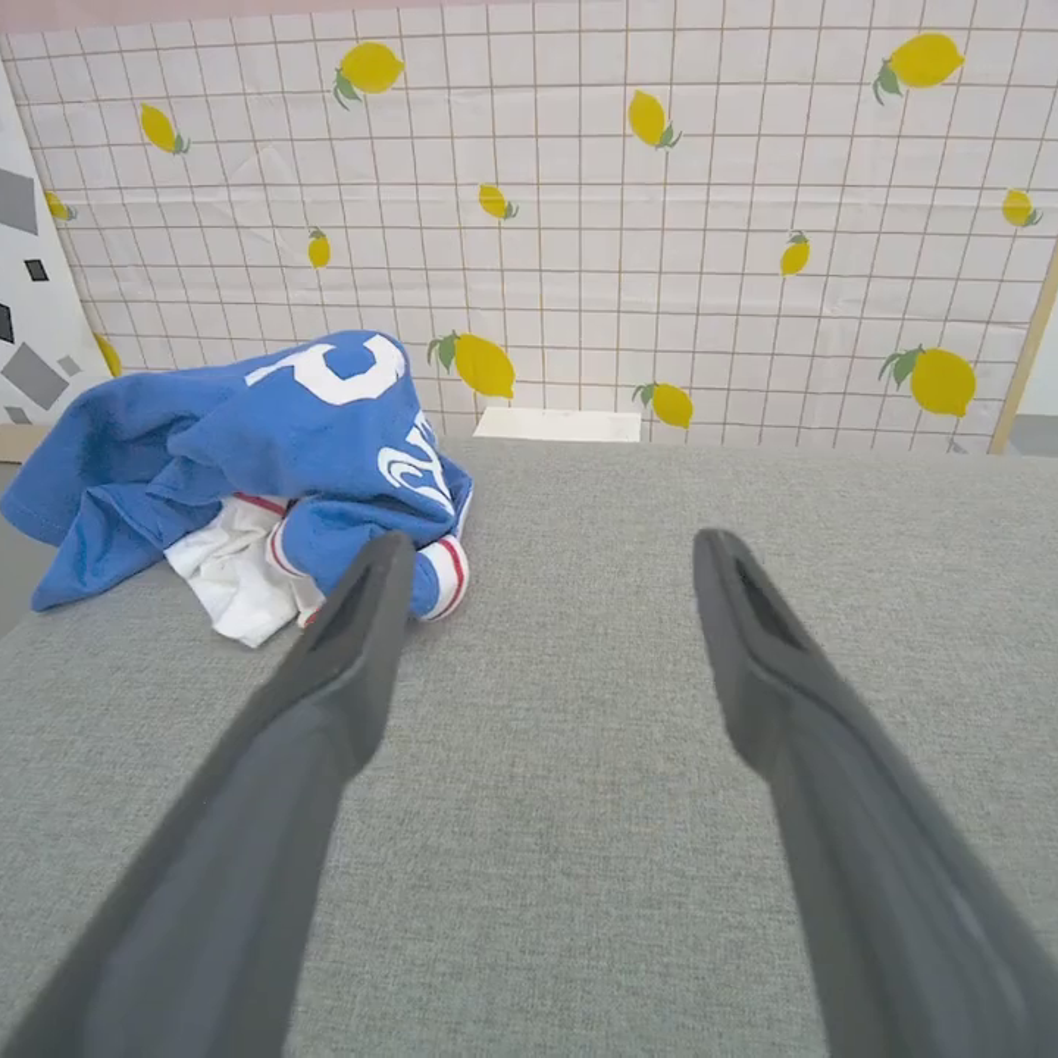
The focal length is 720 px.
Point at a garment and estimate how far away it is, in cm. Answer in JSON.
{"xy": [296, 423], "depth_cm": 30.3}
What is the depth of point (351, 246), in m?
0.888
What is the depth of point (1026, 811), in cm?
22.0
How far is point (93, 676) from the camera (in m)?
0.302
